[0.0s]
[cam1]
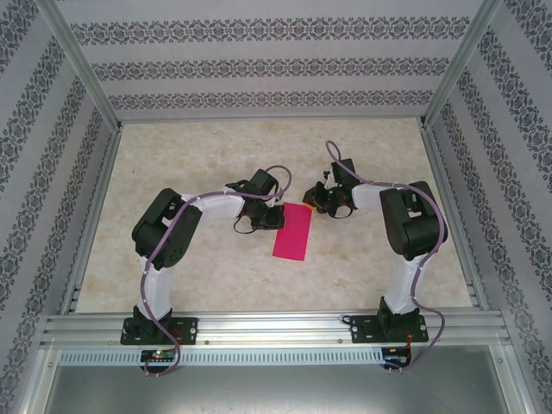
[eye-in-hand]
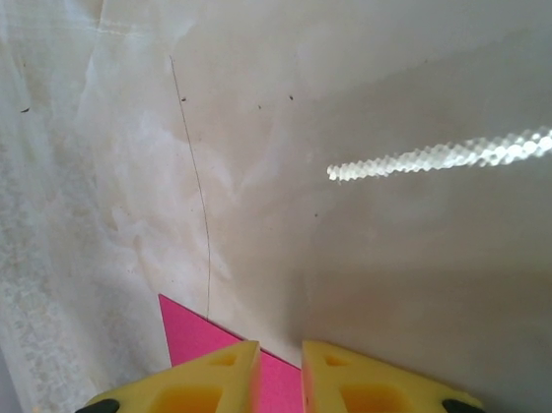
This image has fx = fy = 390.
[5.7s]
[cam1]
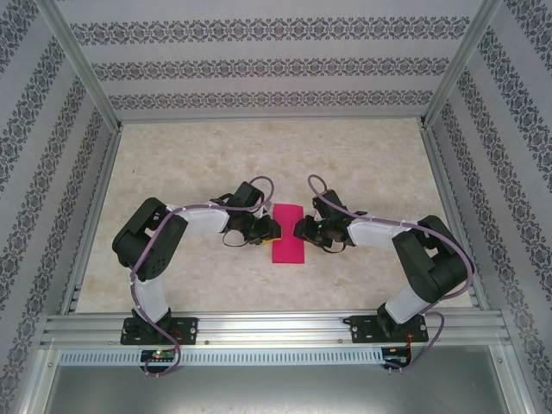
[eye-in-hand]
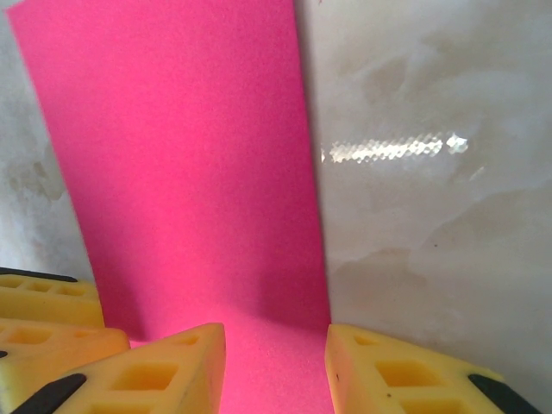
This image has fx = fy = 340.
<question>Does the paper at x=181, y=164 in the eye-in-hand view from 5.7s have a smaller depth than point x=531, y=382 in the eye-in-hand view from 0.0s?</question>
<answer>No</answer>
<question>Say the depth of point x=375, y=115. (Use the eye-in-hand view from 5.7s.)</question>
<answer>~7.3 centimetres</answer>
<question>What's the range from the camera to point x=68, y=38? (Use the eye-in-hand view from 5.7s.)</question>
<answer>~12.2 centimetres</answer>
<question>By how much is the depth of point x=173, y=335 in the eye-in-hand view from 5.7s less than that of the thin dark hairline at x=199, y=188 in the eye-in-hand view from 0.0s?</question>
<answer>2.6 centimetres</answer>
